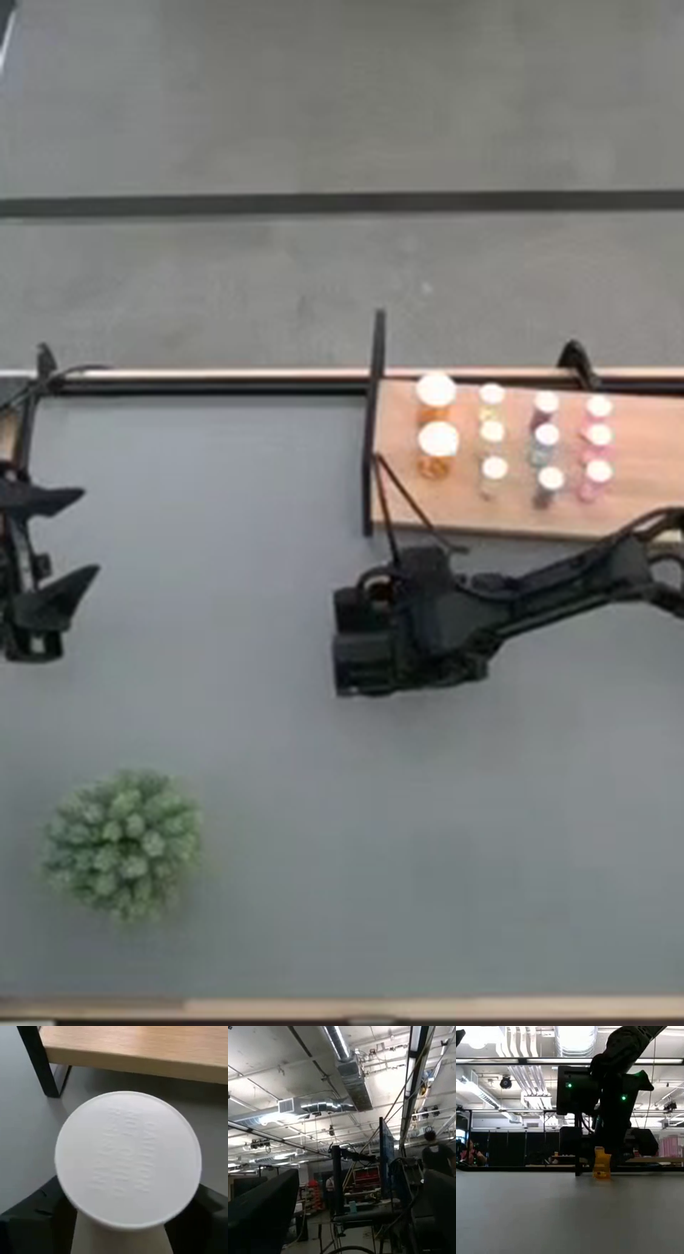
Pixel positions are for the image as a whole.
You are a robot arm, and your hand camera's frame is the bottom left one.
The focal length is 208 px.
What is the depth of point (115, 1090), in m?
0.169
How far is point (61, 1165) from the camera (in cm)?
6.5
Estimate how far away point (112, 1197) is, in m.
0.060
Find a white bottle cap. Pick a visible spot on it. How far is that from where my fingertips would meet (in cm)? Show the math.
Where the fingertips would meet: at (121, 1175), depth ≈ 10.9 cm
White bottle cap: at (128, 1158), depth ≈ 6.5 cm
Forward = object depth − fingertip depth = 6.5 − 10.9 = -4.4 cm
Right of the fingertips ≈ -0.2 cm
Down from the fingertips ≈ -1.3 cm
Distance = √(forward² + right² + down²) = √((-4.4)² + (-0.2)² + (-1.3)²) = 4.6 cm
